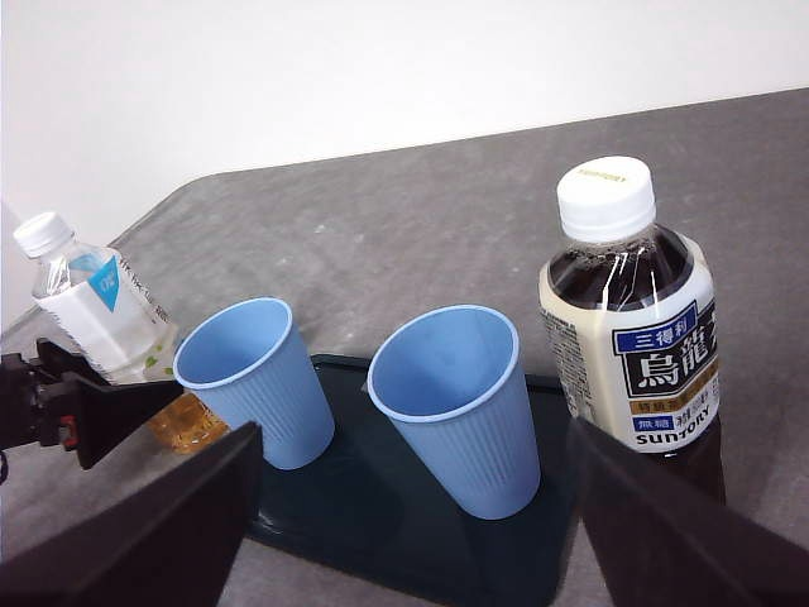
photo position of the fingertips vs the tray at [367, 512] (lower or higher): Higher
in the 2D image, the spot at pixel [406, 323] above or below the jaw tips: Above
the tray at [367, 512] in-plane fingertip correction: Left 3.1 centimetres, down 18.4 centimetres
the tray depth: 36.3 centimetres
